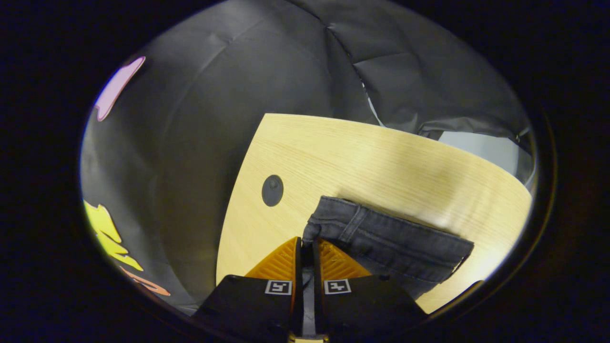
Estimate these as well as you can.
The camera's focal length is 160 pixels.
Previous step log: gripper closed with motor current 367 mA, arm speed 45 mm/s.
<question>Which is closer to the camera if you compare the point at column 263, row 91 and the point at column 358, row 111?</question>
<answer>point at column 263, row 91</answer>
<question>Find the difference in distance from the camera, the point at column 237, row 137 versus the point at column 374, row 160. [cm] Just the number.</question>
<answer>18.3</answer>
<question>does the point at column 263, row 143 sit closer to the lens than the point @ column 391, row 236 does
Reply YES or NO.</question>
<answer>NO.</answer>
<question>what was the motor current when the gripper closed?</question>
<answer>367 mA</answer>
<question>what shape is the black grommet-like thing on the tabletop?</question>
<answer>Round, like a disc</answer>
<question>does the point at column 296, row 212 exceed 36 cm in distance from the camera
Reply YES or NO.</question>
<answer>NO.</answer>
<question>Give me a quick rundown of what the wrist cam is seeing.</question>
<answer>A dark folded piece of fabric, which looks like denim, lies on a light wood-grain surface right at the gripper's jaws. The background is mostly covered in black sheeting, with a few pink, yellow and orange shapes along the left side. The frame has a dark fisheye border.</answer>
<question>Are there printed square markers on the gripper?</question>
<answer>Yes, there's a black-and-white square marker on each side of the gripper.</answer>
